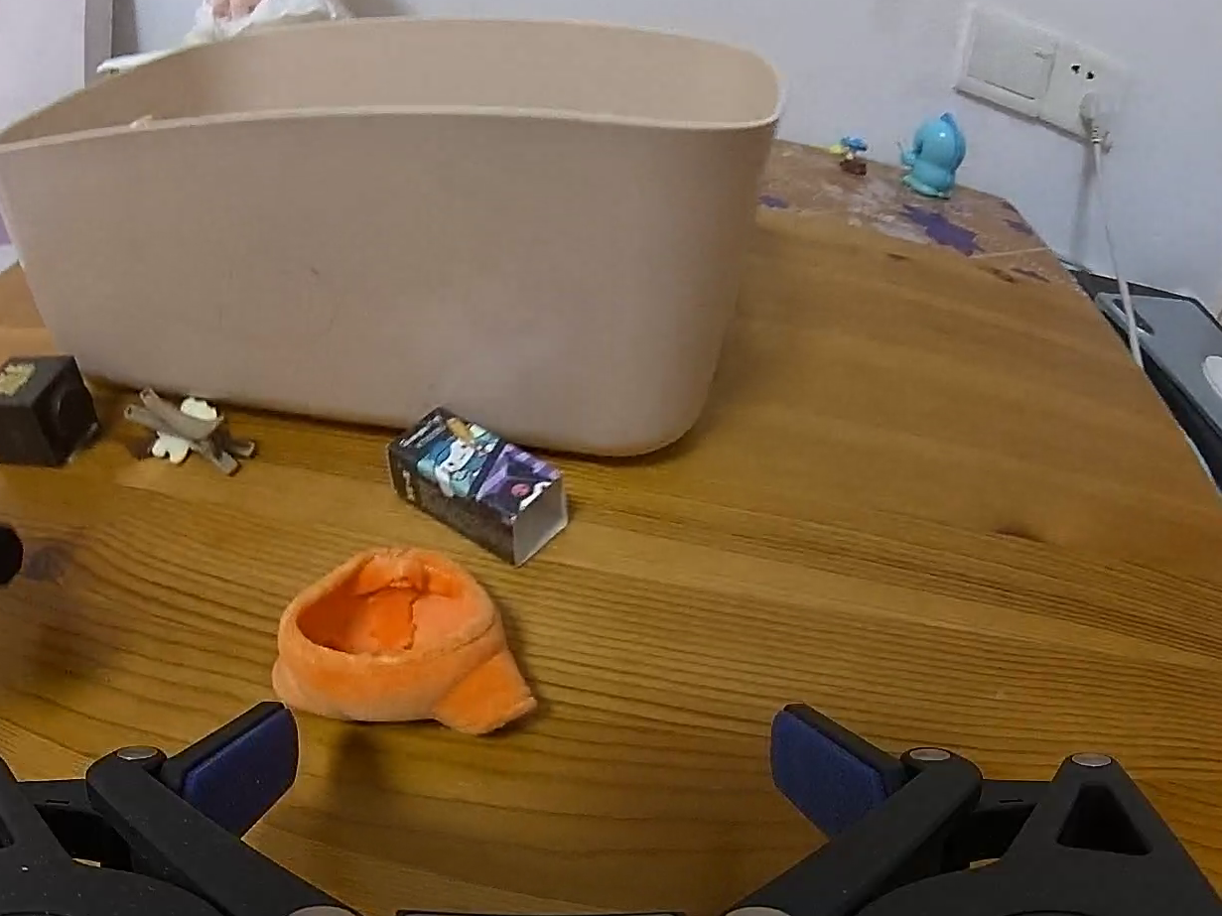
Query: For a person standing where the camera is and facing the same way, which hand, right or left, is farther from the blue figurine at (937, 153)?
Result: left
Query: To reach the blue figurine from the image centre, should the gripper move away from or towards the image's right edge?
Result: towards
